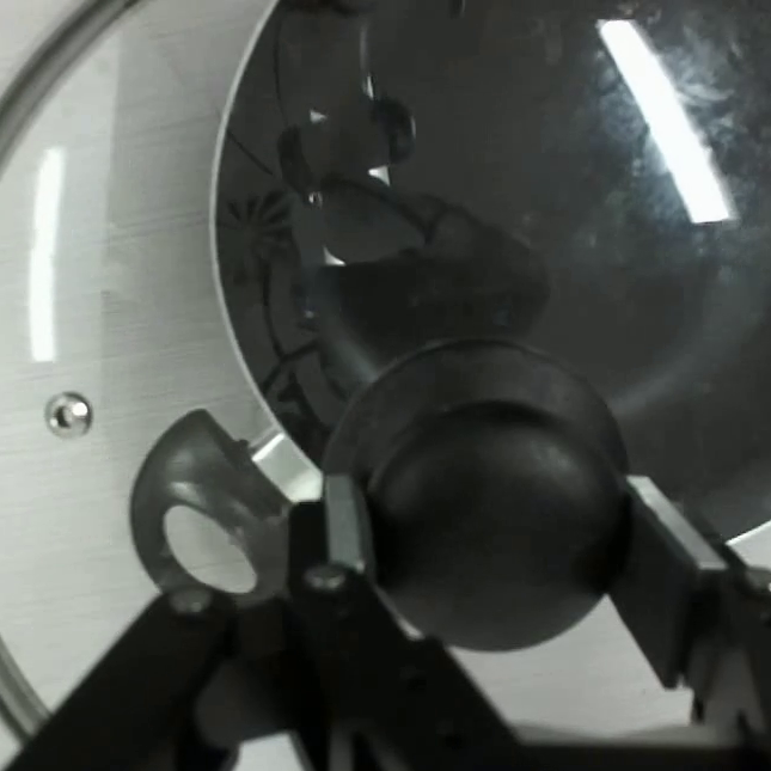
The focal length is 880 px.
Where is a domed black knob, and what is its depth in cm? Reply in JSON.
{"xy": [477, 440], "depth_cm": 15.7}
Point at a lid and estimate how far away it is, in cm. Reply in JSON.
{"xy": [497, 222], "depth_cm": 20.8}
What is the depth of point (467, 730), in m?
0.089
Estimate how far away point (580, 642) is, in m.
0.456
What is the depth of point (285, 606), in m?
0.126
